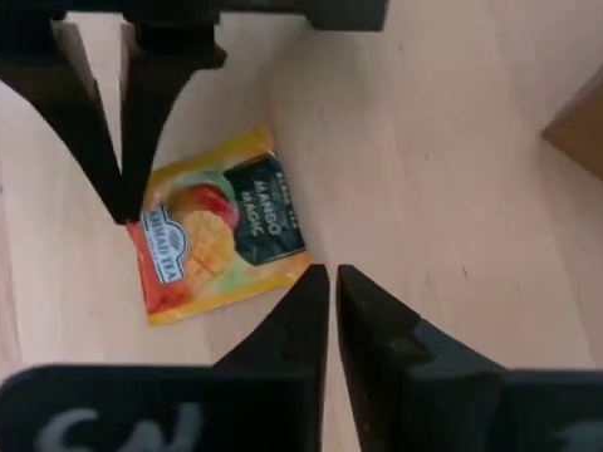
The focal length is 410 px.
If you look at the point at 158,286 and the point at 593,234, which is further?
the point at 158,286

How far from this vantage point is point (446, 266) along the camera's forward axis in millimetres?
157

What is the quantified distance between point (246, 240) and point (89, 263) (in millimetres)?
76

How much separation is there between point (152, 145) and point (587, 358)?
17.5 centimetres

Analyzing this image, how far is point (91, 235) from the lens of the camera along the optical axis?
0.610 ft

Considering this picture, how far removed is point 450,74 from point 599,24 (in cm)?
5.6

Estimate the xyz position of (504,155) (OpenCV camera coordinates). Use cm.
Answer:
(7.7, -2.7, 15.7)

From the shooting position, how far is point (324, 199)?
16.8 cm

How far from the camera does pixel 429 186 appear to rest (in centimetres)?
16.1

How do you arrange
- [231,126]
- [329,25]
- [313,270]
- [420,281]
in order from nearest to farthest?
[313,270] → [329,25] → [420,281] → [231,126]

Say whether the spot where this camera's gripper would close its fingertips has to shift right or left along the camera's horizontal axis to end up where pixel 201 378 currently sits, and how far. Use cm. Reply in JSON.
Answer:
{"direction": "left", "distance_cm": 1.7}

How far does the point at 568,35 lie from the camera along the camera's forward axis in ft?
0.52

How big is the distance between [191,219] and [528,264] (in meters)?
0.14

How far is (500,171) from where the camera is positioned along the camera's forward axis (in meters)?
0.16

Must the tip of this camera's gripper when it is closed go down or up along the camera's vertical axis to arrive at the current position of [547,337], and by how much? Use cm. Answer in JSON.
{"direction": "down", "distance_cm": 2.2}

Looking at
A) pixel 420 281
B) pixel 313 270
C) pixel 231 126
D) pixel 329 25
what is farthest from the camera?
pixel 231 126

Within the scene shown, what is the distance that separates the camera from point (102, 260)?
0.602 ft

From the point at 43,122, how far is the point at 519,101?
0.705 ft

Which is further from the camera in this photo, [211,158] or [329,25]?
[211,158]

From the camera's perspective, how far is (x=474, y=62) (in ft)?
0.53

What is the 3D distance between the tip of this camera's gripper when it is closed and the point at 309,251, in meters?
0.06

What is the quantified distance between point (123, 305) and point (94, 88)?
93mm

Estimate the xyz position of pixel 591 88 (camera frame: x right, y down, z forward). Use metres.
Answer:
(0.089, -0.042, 0.127)

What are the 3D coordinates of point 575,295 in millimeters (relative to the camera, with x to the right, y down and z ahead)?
(99, 25, 148)

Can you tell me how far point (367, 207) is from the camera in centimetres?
16.5

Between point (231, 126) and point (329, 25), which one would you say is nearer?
point (329, 25)

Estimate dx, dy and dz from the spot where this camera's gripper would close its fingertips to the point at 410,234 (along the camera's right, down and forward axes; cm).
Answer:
(3.4, -1.5, 5.1)
